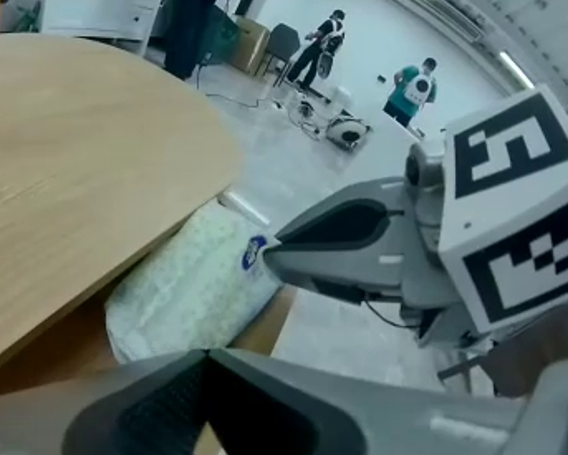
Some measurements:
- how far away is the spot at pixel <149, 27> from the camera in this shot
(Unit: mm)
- 1503 mm
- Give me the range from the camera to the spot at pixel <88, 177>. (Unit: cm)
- 13.5 cm
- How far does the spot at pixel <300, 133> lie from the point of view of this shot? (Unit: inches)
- 89.8 in
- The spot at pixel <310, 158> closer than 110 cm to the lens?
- no
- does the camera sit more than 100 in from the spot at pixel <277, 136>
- no
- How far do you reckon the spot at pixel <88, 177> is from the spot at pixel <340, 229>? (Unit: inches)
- 7.2 in
